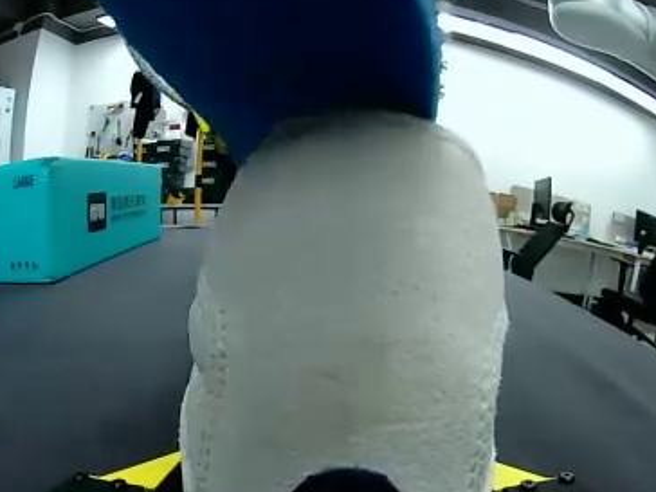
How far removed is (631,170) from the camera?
3.35 meters

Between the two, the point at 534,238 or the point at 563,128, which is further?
the point at 563,128

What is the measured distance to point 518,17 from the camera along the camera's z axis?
106.13 inches

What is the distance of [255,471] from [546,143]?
4.08 metres

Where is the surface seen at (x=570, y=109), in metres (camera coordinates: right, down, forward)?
(2.513, -1.570, 3.260)

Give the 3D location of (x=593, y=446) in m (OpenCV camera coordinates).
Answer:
(0.145, 0.099, 0.146)

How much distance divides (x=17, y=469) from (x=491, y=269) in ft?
0.62

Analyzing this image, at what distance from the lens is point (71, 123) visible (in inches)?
119.68

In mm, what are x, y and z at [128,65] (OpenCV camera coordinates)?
(-1880, -1838, 3044)

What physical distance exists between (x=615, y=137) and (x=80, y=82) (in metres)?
5.68

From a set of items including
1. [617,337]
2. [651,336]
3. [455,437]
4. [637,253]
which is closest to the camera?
[455,437]

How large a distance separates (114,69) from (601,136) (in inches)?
198.35

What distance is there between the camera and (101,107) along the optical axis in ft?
10.00

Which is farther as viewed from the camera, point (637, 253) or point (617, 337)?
point (637, 253)

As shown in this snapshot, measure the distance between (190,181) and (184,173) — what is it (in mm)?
73

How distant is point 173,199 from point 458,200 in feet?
9.77

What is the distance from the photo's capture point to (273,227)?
0.218 feet

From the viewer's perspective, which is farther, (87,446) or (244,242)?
(87,446)

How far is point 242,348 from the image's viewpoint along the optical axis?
2.42 inches

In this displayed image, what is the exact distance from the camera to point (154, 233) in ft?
2.35

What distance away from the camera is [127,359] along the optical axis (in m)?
0.22

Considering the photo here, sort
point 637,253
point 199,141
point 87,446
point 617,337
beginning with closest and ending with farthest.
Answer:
point 87,446 → point 617,337 → point 199,141 → point 637,253

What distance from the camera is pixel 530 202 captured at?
125.72 inches
